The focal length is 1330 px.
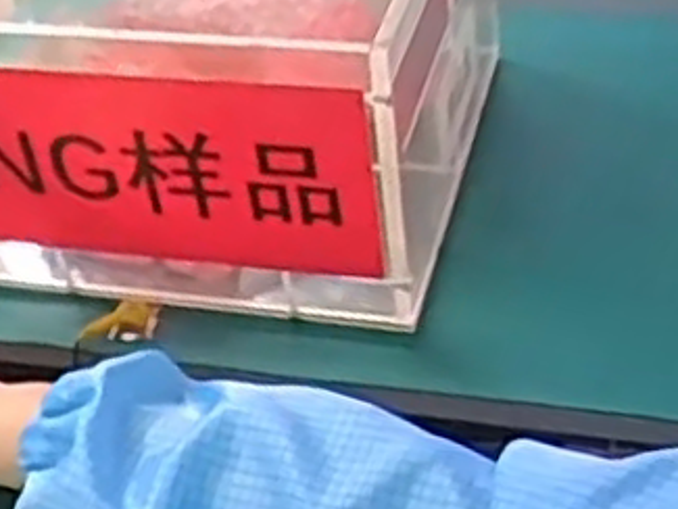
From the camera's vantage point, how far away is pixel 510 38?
829 mm

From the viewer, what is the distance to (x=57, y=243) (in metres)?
0.690

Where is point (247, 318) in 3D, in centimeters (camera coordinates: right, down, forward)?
(-4.8, 3.3, 68.9)

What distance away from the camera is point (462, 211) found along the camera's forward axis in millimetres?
719

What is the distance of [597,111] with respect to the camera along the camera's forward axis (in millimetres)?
767

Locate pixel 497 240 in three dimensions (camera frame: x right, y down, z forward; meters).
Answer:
(0.082, -0.007, 0.690)

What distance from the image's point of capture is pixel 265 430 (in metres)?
0.503

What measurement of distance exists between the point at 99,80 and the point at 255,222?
101 mm

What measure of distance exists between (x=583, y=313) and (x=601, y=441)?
0.210ft

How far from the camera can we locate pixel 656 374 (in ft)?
2.039

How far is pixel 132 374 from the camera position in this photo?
0.553 metres

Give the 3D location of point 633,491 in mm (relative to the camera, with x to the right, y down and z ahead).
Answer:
(96, 78, 439)

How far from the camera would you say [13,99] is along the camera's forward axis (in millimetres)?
628

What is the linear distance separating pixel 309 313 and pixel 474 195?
4.80 inches

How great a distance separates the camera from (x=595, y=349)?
63.5cm

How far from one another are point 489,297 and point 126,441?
0.216 meters

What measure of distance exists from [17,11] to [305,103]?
0.243 meters

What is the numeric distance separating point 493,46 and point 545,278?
0.207m

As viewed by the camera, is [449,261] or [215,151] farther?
[449,261]
